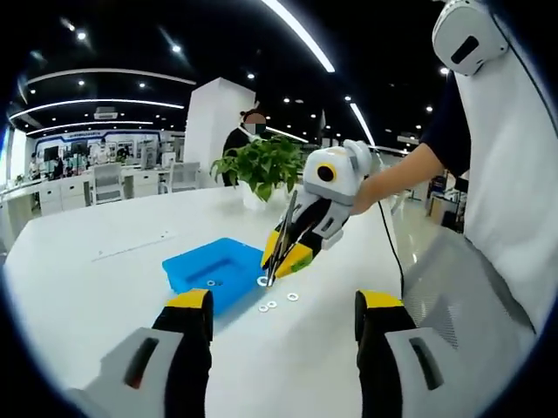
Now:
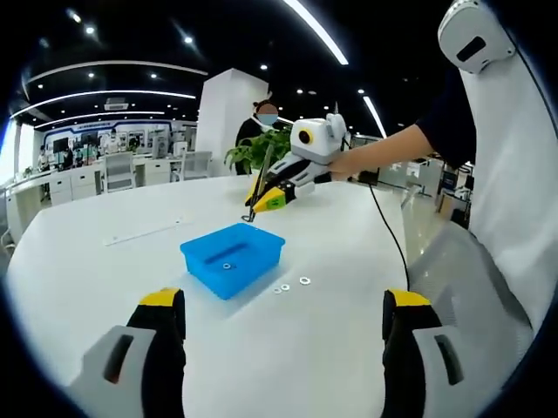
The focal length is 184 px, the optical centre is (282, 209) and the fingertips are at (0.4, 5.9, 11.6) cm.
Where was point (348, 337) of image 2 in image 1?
[340, 354]
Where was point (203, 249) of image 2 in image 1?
[186, 266]
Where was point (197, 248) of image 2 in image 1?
[180, 265]
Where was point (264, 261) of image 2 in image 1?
[250, 277]
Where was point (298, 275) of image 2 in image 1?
[286, 291]
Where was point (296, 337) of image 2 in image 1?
[284, 357]
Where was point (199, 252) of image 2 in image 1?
[181, 269]
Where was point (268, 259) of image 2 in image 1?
[253, 275]
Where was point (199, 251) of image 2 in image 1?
[181, 268]
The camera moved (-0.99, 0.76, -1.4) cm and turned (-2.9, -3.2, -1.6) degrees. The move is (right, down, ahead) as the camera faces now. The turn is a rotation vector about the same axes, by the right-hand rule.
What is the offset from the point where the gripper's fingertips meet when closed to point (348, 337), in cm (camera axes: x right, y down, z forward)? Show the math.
In image 1: (340, 354)
Lens distortion: too large to triangulate
Depth by eye ≈ 19.9 cm
Right of the camera ≈ 9.1 cm
Down from the camera ≈ 17.8 cm
From the fingertips = (right, down, depth) - fingertips = (9.1, 17.8, 19.9) - (0.4, 5.9, 11.6) = (8.7, 11.9, 8.3) cm
Between the fingers? no
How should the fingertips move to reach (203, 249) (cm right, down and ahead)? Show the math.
In image 1: (186, 266)
Lens distortion: too large to triangulate
Depth by eye ≈ 32.8 cm
Right of the camera ≈ -15.3 cm
Down from the camera ≈ 7.7 cm
From the fingertips = (right, down, depth) - fingertips = (-15.3, 7.7, 32.8) - (0.4, 5.9, 11.6) = (-15.7, 1.8, 21.2) cm
Between the fingers? no
